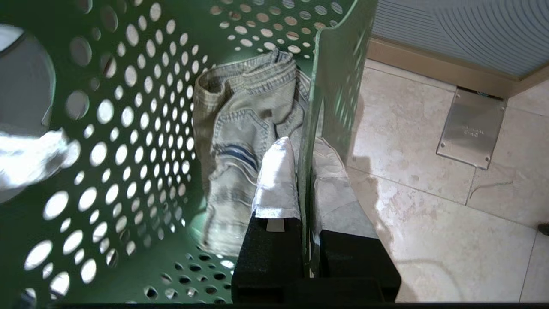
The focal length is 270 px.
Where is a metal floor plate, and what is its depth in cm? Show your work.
Position in the image: (471, 128)
Edge pixels: (446, 120), (497, 136)
Apparent size = sqrt((497 - 446)^2 + (136 - 120)^2) = 53 px
Real size: about 11.5 cm
Depth = focal length * real size / apparent size = 270 * 11.5 / 53 = 58.6 cm
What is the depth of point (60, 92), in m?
0.187
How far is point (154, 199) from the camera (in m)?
0.293
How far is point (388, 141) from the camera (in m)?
0.646
